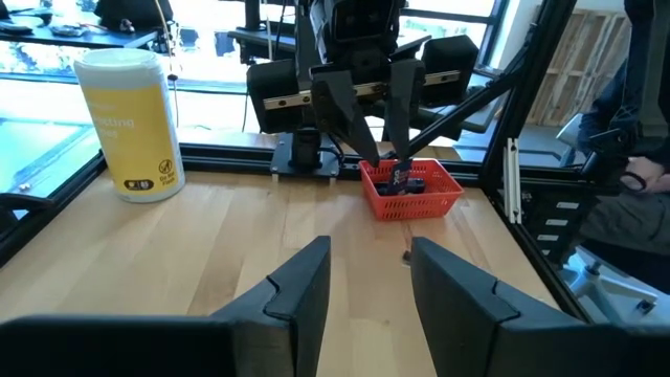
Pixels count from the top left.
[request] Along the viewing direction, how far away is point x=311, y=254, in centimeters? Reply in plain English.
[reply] Along the camera's viewing axis, point x=311, y=254 is 8.9 cm out.
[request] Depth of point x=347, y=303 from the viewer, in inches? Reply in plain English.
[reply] Looking through the camera, point x=347, y=303 is about 16.5 in away.
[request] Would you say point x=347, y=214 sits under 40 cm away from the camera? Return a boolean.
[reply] false
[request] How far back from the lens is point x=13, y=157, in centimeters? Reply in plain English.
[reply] The distance from the camera to point x=13, y=157 is 210.6 cm.
